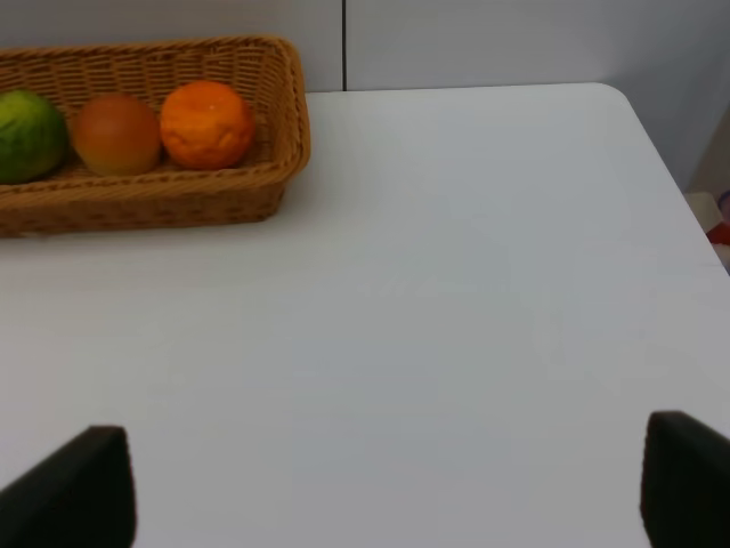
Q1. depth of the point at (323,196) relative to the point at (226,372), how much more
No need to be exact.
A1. 112 millimetres

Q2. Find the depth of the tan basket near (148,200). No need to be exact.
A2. 490 millimetres

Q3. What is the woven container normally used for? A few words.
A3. Holding fruit or other items

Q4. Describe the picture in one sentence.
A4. A brown wicker basket holding a green, a reddish and an orange fruit-like item sits at the back left of a mostly empty white table, with two dark gripper fingers at the bottom corners.

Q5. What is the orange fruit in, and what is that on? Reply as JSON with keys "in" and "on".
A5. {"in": "wicker basket", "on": "white table"}

